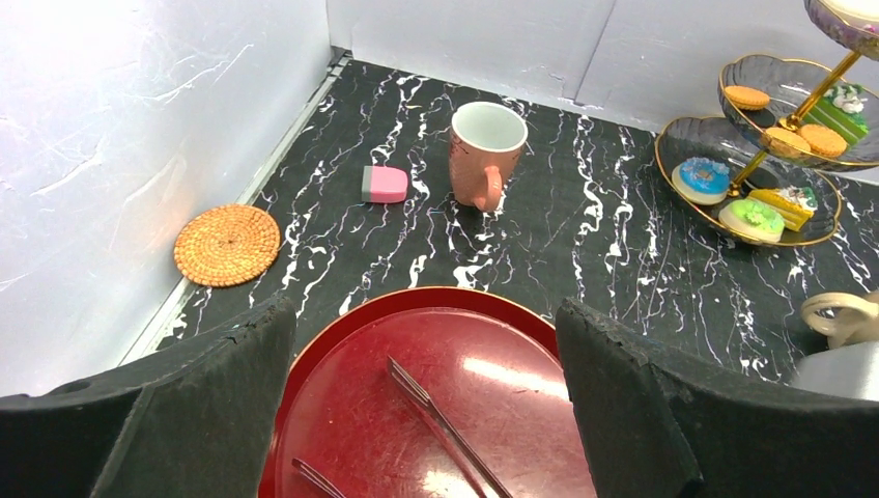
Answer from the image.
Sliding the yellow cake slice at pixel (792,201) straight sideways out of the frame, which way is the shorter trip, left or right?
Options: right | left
right
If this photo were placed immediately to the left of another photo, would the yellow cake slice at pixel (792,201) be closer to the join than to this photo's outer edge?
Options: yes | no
yes
